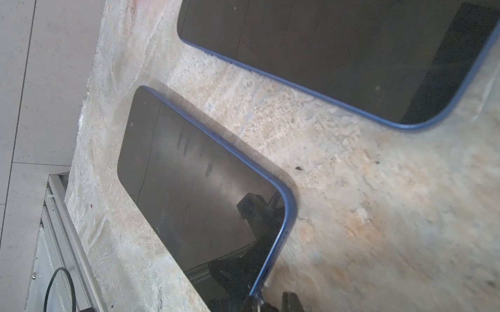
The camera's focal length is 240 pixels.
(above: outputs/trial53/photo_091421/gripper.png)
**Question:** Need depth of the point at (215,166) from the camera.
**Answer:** Approximately 0.125 meters

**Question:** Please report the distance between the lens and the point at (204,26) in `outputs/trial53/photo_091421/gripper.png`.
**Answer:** Approximately 0.135 meters

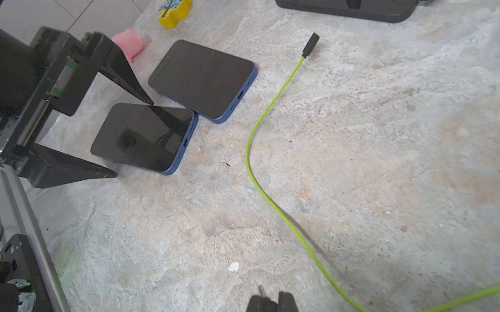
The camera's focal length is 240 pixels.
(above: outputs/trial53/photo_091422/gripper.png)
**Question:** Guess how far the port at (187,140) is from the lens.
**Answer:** Approximately 0.253 meters

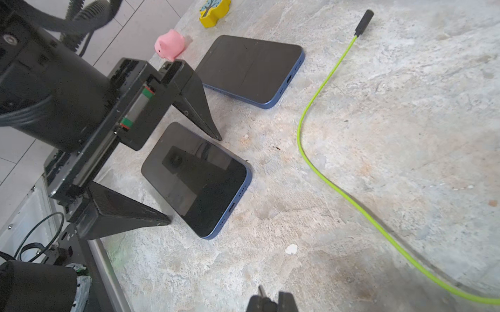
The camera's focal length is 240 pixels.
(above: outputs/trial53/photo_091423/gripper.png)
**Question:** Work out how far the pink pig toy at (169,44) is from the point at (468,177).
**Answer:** Approximately 0.399 meters

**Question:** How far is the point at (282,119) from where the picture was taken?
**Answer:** Approximately 0.223 meters

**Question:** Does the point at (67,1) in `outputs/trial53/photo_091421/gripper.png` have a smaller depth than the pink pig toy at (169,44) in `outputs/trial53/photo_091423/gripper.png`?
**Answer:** Yes

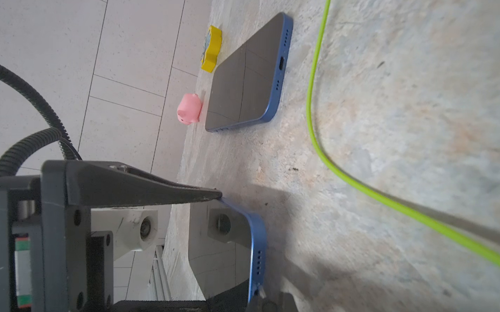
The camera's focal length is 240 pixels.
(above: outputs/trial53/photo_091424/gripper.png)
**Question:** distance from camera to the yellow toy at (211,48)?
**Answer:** Approximately 0.340 meters

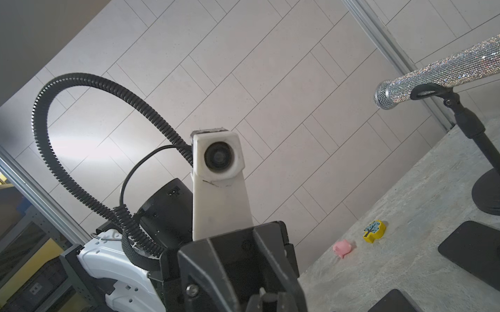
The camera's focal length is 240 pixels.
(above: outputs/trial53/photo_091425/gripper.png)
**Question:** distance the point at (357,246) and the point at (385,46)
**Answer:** Approximately 0.531 meters

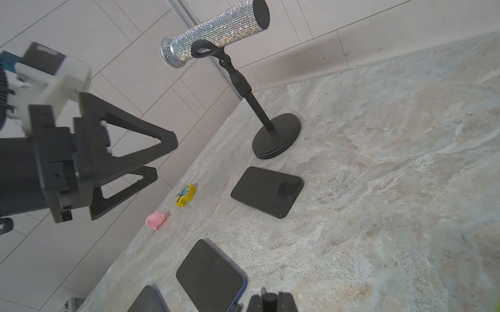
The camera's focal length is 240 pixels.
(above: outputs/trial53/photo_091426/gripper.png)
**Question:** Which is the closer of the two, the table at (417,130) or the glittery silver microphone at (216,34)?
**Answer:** The table

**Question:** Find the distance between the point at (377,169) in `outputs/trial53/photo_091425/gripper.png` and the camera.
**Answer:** Approximately 0.701 meters

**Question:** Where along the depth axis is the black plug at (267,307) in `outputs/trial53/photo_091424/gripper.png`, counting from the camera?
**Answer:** Approximately 0.087 meters

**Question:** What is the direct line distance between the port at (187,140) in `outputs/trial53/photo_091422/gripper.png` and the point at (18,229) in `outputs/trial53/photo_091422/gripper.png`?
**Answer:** Approximately 0.271 meters

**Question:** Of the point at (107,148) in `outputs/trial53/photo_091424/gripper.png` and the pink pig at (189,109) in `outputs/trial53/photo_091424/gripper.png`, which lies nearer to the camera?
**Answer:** The pink pig at (189,109) in `outputs/trial53/photo_091424/gripper.png`

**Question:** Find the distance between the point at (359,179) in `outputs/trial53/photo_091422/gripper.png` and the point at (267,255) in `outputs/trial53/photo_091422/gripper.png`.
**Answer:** Approximately 0.082 meters

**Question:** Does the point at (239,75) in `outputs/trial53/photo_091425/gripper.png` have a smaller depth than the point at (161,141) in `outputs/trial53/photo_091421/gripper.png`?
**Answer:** No

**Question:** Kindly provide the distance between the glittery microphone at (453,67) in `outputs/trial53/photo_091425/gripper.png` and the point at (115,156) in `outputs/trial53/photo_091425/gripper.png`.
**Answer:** Approximately 0.824 meters

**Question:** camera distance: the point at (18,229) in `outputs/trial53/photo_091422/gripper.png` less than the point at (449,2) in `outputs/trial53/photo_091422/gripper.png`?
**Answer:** No

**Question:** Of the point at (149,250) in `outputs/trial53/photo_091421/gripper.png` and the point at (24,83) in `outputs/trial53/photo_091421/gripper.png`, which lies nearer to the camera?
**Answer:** The point at (149,250) in `outputs/trial53/photo_091421/gripper.png`

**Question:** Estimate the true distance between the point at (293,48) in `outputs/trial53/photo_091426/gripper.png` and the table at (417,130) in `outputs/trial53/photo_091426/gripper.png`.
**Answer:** Approximately 0.373 meters

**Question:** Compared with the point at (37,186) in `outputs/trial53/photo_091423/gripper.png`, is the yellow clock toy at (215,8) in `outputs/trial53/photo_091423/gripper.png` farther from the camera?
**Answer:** No

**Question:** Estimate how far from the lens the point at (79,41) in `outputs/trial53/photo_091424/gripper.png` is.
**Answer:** Approximately 0.451 meters

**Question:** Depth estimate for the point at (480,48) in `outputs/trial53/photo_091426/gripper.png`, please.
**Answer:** Approximately 0.324 meters

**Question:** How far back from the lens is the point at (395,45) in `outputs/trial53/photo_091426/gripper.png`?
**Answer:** Approximately 0.428 meters

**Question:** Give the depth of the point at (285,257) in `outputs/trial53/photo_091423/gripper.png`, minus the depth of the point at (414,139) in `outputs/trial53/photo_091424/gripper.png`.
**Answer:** 0.091 meters

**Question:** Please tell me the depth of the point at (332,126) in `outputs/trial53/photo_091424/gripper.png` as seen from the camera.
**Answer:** Approximately 0.109 meters

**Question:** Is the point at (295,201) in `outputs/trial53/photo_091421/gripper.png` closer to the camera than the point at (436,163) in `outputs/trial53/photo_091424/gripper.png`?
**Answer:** No

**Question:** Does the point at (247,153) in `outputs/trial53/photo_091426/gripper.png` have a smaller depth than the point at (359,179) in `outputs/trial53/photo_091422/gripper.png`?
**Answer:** No

